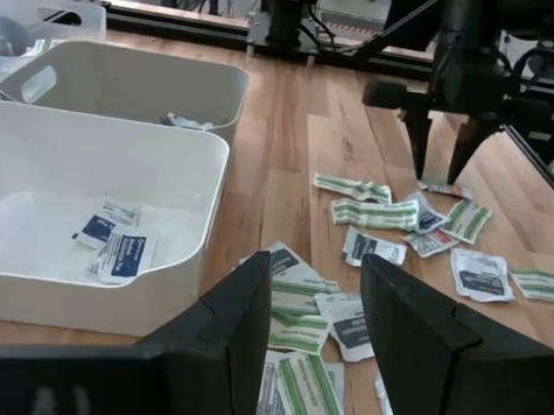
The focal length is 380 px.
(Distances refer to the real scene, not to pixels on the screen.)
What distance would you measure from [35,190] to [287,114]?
1.013 ft

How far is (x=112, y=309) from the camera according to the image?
8.70 inches

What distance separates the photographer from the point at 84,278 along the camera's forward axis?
0.879 feet

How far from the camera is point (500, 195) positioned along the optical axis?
43.3 cm

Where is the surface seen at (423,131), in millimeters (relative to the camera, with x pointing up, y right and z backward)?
(82, 158, -402)

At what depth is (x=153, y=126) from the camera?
0.289 m

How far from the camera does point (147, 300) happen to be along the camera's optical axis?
213 millimetres

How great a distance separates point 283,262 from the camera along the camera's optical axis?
1.009ft

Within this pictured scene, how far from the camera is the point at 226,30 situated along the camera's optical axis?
0.689 metres

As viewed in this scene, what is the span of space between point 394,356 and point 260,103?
1.583ft

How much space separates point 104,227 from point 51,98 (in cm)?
16.9

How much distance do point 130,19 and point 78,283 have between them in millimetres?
601

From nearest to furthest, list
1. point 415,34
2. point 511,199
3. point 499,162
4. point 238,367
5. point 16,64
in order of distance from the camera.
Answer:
point 238,367 → point 16,64 → point 511,199 → point 499,162 → point 415,34

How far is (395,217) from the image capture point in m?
0.367

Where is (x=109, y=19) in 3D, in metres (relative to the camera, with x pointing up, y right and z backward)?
(0.321, -0.286, -0.650)

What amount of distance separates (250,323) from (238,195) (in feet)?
0.990

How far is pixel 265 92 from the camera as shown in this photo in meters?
0.556

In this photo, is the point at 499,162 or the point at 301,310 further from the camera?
the point at 499,162

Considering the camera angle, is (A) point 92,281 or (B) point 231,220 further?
(B) point 231,220

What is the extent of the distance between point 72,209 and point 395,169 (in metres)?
0.338

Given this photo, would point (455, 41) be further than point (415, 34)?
No

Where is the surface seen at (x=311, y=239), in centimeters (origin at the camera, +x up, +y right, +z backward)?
(-2.8, 3.1, -33.5)

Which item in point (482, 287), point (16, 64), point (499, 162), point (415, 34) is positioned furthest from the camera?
point (415, 34)
